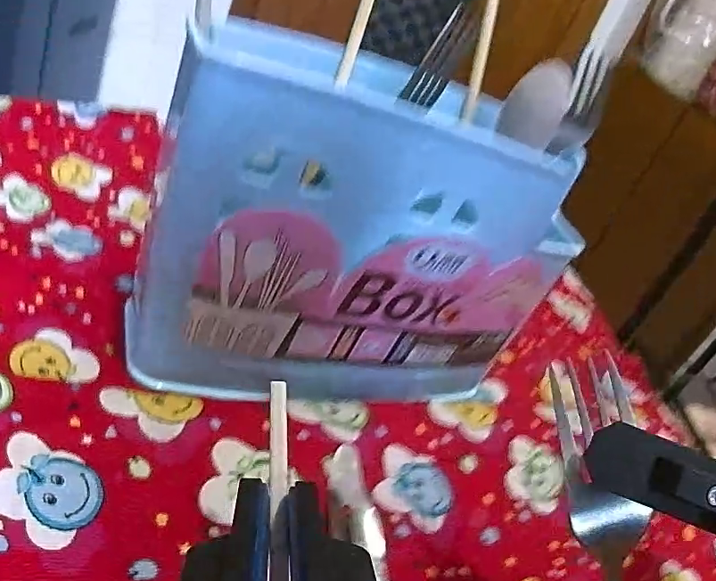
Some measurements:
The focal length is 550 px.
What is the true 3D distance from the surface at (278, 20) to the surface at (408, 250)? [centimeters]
124.5 cm

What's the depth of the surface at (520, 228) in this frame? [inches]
8.5 in

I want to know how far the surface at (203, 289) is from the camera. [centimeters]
19.1 cm

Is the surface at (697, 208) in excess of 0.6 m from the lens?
yes

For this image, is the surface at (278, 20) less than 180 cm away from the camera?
yes

